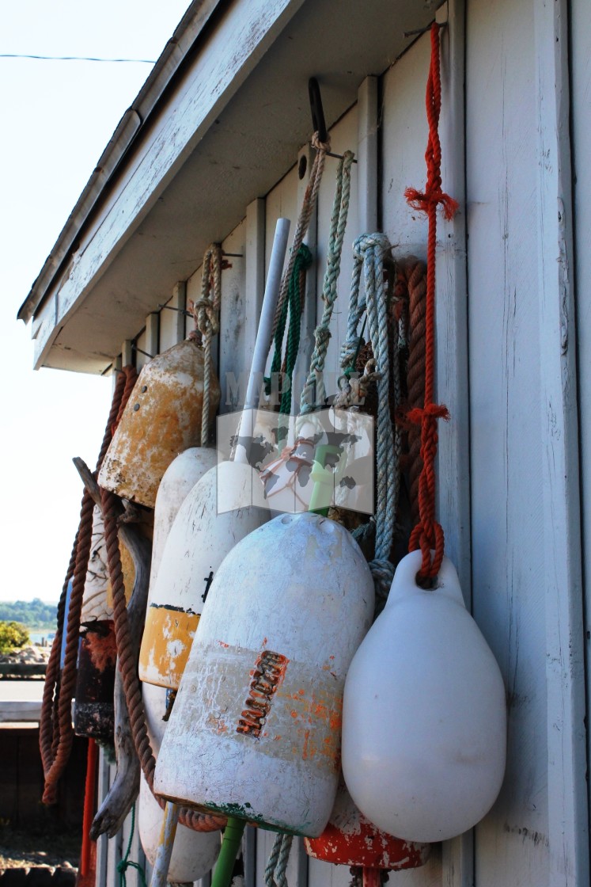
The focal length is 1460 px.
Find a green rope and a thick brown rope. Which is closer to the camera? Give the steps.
Green rope: pixel (386, 439), depth ~ 211.7 cm
Thick brown rope: pixel (67, 679), depth ~ 306.4 cm
Comparison: 211.7 < 306.4
Closer to the camera: green rope
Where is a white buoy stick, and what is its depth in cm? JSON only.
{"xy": [264, 330], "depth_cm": 251.5}
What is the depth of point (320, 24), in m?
2.26
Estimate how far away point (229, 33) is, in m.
2.38
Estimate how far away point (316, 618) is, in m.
1.93
